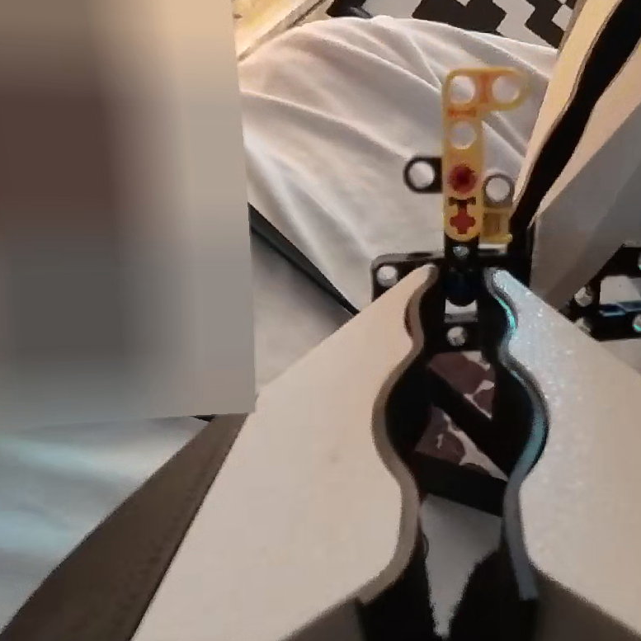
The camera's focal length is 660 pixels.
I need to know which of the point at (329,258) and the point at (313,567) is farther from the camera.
point at (329,258)
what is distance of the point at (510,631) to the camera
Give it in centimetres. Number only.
22.7
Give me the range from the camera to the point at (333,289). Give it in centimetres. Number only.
32.6
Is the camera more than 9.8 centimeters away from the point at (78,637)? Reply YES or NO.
NO
